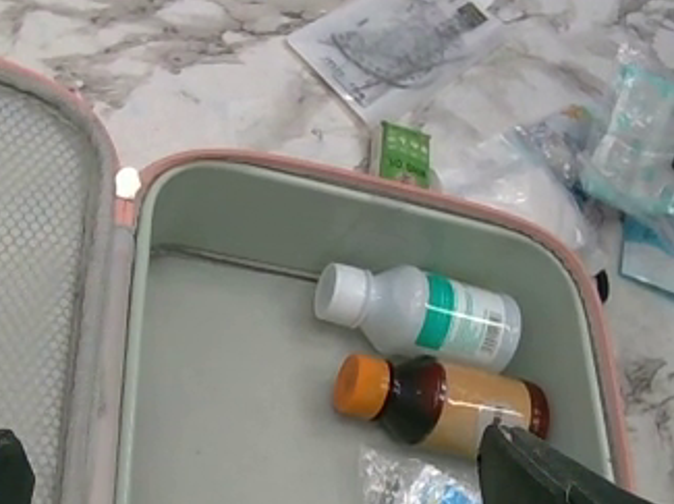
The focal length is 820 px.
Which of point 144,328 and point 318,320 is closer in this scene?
point 144,328

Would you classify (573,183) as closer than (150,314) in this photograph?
No

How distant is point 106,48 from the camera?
17.93 inches

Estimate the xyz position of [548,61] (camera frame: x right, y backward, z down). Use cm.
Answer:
(15.6, -63.0, -13.9)

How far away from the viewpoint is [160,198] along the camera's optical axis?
0.335 metres

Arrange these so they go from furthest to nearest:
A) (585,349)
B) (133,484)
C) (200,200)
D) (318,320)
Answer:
(318,320) → (585,349) → (200,200) → (133,484)

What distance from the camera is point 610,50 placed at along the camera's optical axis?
2.215ft

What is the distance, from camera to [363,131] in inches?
20.04

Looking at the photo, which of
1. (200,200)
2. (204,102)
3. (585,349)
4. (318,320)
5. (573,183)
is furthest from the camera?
(573,183)

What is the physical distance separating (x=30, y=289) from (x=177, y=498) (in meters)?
0.121

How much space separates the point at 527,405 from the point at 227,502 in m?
0.151

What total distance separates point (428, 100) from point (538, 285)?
0.183 metres

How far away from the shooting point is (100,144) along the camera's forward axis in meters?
0.306

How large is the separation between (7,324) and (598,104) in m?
0.495

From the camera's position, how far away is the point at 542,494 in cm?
11.4

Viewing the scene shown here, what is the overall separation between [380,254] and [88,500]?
0.201 m

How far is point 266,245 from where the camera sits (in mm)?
398

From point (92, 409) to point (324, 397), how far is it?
0.149m

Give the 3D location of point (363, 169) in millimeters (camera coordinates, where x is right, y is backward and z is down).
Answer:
(15, -493, -48)

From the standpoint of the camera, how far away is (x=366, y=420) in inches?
14.90

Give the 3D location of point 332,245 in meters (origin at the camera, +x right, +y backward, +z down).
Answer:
(-0.002, -0.400, -0.002)

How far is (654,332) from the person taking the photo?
0.534 metres
